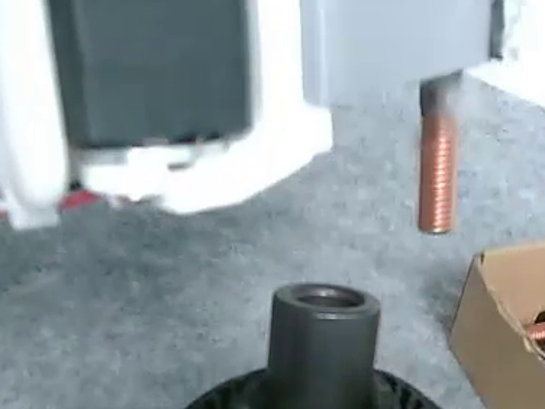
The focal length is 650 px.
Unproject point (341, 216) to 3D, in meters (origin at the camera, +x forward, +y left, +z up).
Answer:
(0.348, -0.037, -0.006)

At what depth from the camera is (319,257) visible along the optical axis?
0.318 metres

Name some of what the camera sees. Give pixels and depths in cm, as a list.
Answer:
- black sleeve (321, 379): 10.6 cm

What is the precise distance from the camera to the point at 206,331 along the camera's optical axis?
27.2cm

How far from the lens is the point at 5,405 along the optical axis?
23.6 cm

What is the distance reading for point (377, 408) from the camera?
0.112 metres

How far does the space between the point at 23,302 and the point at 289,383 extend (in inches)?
7.74

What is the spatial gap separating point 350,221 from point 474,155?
0.122m

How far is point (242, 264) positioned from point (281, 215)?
4.6cm

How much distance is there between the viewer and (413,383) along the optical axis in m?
0.259

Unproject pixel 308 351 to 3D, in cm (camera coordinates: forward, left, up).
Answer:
(10.5, -0.6, -2.4)

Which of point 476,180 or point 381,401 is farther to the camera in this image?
point 476,180

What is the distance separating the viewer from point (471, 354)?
9.97 inches

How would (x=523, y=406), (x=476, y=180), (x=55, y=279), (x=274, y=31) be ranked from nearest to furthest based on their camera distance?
(x=274, y=31) → (x=523, y=406) → (x=55, y=279) → (x=476, y=180)

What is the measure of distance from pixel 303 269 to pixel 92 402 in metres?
0.113

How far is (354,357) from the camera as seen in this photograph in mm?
106

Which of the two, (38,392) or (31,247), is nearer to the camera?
(38,392)

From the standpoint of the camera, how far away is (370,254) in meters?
0.324
